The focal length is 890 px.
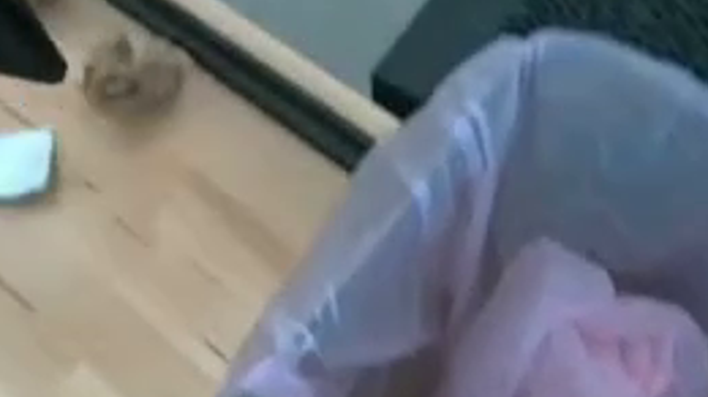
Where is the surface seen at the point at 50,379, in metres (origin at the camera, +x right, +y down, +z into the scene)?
(-0.175, 0.104, 0.482)

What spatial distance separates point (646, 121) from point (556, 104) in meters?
0.024

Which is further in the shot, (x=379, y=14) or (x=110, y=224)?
(x=379, y=14)

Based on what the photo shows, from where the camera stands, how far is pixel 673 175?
271mm

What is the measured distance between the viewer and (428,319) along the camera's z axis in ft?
0.951

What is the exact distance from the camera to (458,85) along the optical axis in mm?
273

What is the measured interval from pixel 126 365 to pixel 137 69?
195 millimetres

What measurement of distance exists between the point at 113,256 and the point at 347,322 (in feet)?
0.970

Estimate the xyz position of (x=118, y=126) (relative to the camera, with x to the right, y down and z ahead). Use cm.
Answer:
(-15.0, -4.6, 55.2)

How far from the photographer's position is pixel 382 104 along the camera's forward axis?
31.30 inches

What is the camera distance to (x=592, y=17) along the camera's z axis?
789mm

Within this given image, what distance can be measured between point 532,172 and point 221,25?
0.332m

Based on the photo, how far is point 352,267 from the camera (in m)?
0.249

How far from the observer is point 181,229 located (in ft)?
1.697

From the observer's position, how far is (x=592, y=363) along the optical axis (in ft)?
0.886

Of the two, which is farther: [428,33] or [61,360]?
[428,33]

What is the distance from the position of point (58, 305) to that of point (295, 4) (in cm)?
110.7

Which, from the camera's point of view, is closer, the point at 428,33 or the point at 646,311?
the point at 646,311

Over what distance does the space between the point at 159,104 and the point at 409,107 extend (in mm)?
281

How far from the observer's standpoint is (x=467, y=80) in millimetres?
272

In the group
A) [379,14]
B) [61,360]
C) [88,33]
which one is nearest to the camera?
[61,360]

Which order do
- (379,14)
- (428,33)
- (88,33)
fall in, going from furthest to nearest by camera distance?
(379,14) > (428,33) > (88,33)

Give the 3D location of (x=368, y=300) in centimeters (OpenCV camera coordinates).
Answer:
(0.3, 3.0, 25.8)
